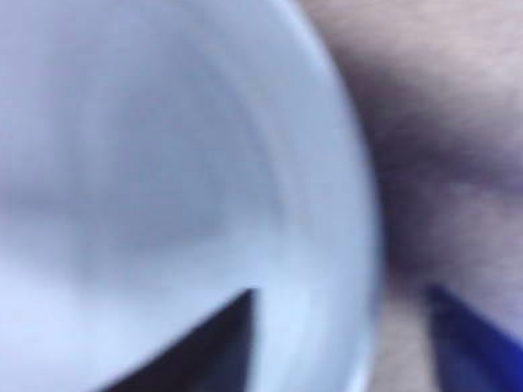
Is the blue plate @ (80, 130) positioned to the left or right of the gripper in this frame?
left
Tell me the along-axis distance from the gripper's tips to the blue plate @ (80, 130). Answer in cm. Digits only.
5.5
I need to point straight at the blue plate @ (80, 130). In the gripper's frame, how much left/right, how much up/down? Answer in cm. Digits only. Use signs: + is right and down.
[-7.2, -2.7]
